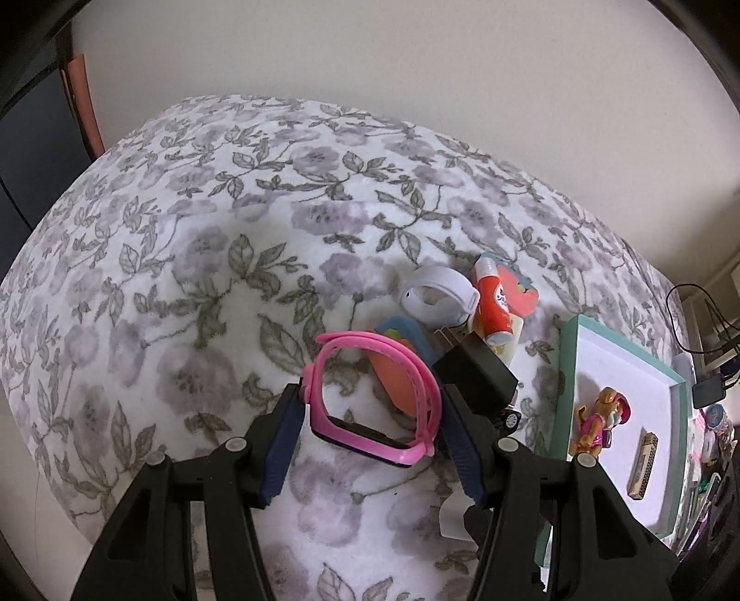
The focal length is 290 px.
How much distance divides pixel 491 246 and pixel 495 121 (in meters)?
0.257

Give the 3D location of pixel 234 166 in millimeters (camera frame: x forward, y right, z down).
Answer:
(299, -174, -196)

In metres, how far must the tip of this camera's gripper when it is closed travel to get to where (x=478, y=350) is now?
0.084

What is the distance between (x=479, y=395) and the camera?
6.31 inches

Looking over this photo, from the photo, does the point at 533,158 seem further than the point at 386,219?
Yes

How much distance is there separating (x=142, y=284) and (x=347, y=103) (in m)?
0.445

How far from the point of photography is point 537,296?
0.770 feet

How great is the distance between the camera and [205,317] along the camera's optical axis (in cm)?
20.6

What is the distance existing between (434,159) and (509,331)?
0.283 meters

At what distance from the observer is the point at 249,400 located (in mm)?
184

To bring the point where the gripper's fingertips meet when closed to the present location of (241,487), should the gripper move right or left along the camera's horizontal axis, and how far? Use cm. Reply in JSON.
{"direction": "left", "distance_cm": 3.3}

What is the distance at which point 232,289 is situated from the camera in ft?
0.723

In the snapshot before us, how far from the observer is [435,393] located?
114 mm

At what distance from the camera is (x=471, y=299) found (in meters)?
0.192

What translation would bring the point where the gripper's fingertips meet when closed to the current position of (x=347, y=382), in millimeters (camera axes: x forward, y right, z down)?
(69, -15, 11)

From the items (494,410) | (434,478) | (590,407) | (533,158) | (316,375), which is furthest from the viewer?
(533,158)

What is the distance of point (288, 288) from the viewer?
227 mm

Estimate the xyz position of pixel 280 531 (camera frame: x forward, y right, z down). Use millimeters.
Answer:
(145, -60, 144)

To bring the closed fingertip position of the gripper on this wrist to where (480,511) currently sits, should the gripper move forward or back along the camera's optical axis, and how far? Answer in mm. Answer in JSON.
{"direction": "back", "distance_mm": 24}

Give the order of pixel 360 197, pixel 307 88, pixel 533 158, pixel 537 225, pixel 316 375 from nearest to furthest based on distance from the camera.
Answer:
pixel 316 375
pixel 360 197
pixel 537 225
pixel 533 158
pixel 307 88

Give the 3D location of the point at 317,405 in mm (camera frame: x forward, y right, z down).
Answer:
(108, -21, 35)

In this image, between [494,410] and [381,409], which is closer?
[494,410]

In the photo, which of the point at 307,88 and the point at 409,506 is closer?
the point at 409,506

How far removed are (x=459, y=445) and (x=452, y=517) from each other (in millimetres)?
85

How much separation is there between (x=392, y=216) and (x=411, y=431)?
0.668ft

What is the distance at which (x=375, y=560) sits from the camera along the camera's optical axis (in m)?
0.143

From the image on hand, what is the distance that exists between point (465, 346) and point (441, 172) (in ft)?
0.889
